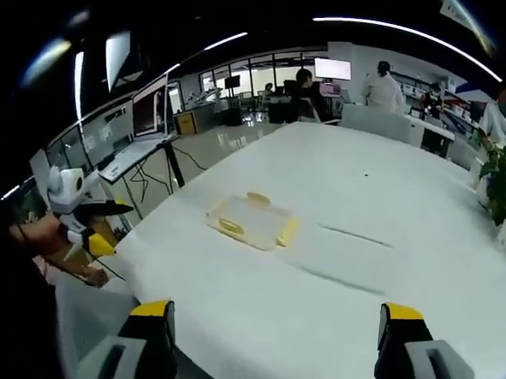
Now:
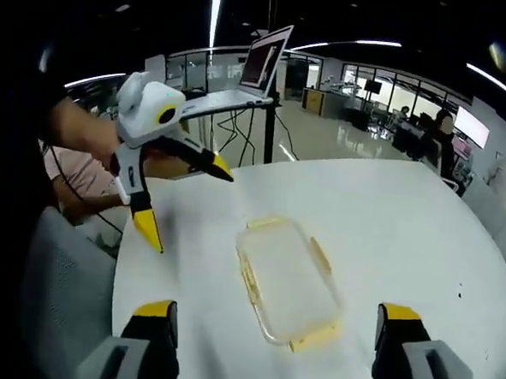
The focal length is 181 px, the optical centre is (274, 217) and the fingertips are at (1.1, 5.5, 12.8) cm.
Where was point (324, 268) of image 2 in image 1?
[264, 203]
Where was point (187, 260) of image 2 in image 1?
[178, 254]
